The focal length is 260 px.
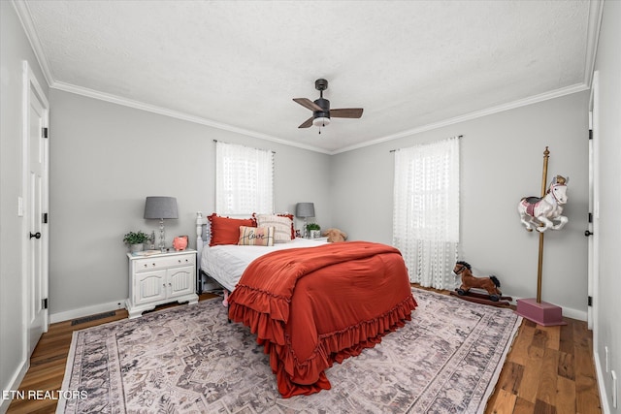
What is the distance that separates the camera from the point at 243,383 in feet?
5.92

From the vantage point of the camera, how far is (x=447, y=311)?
120 inches

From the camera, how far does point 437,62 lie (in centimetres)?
245

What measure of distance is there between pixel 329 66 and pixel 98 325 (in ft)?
11.6

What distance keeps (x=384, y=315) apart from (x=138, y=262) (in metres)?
2.73

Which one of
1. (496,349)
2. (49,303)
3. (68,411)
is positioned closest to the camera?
(68,411)

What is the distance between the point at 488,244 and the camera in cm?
357

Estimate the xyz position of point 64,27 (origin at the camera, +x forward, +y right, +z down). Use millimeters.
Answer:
(2020, -1914, -1396)

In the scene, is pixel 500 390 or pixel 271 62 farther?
pixel 271 62

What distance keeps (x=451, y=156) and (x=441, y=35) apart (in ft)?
7.17

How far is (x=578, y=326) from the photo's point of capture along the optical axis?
2703 millimetres

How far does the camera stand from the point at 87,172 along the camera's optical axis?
3.02 metres

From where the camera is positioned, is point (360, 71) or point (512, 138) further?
point (512, 138)

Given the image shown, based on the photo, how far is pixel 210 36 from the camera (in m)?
2.09

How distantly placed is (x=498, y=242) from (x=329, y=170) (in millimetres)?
3419

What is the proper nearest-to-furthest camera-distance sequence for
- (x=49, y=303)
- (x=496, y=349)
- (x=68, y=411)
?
(x=68, y=411)
(x=496, y=349)
(x=49, y=303)

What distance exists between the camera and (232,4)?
177cm

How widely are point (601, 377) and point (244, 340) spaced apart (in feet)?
8.62

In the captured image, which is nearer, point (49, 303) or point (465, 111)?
point (49, 303)

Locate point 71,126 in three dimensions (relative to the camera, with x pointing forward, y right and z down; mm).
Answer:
(2930, -2699, -909)

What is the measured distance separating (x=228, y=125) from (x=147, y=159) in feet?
4.35

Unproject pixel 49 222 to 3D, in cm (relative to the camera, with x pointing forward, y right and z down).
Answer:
(281, -282, 17)

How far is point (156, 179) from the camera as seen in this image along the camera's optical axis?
3498 mm
